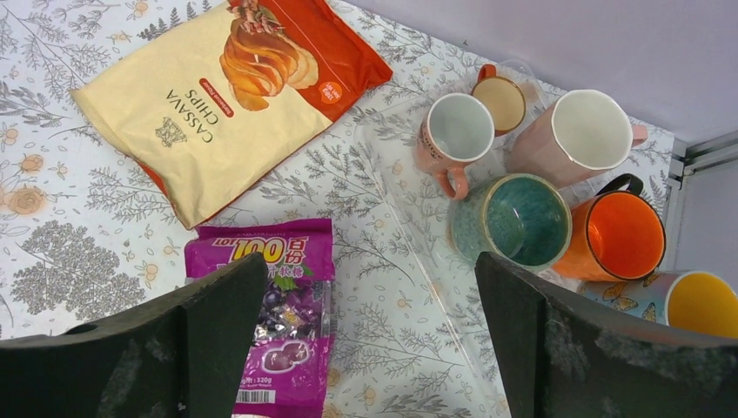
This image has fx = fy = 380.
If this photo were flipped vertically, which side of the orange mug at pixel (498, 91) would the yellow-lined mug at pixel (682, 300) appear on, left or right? Right.
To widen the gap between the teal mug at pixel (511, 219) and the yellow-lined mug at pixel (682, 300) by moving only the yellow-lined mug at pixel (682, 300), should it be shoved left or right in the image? Right.
